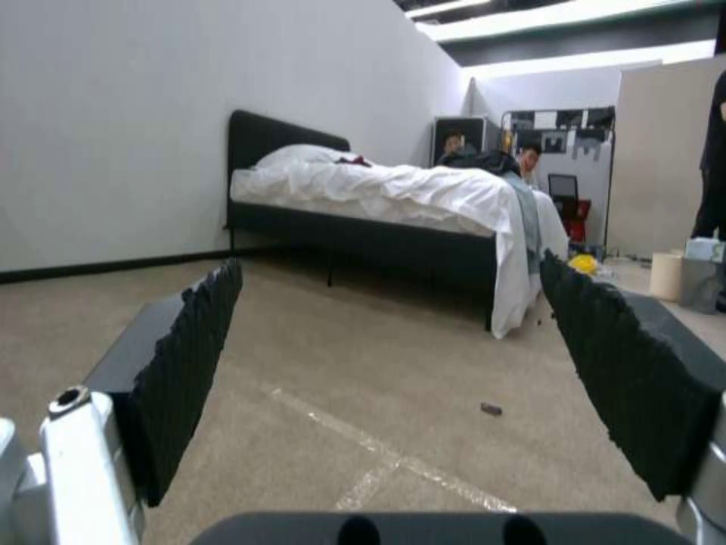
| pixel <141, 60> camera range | 7.3ft |
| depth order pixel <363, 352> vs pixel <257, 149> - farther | pixel <257, 149> |
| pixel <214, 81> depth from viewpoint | 8.6ft |
